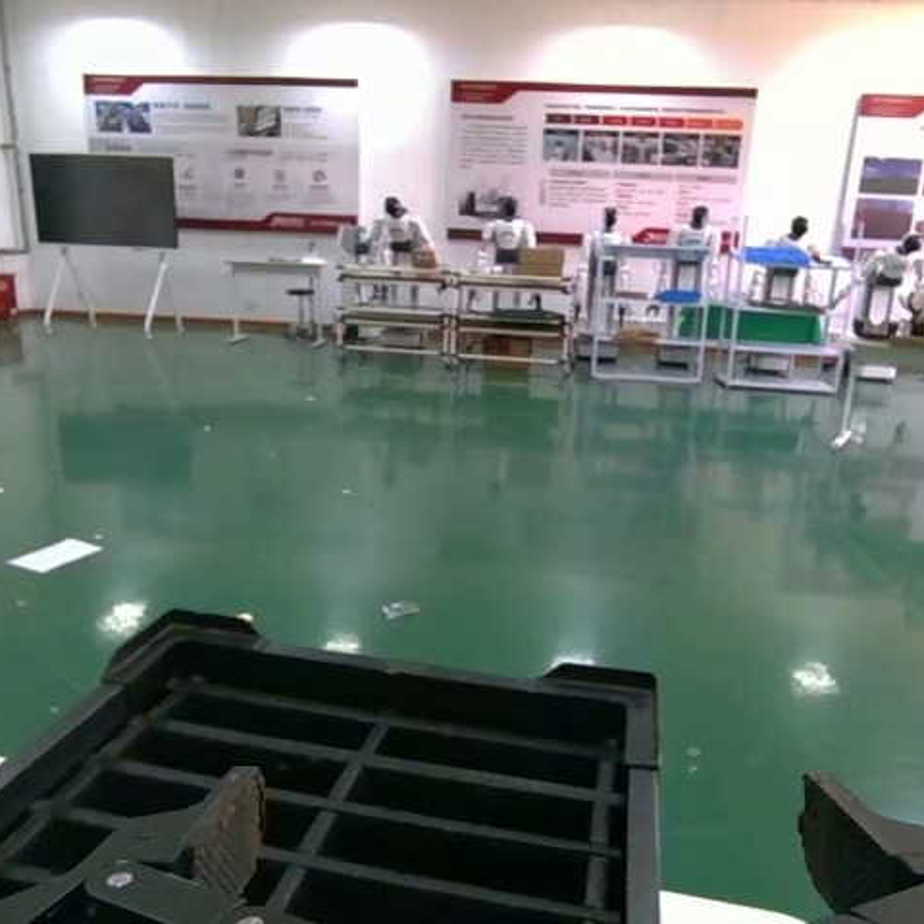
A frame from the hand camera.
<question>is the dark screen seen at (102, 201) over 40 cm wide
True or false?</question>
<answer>True.</answer>
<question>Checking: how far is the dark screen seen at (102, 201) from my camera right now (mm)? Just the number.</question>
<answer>7653</answer>
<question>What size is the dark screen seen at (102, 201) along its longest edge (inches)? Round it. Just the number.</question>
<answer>59</answer>
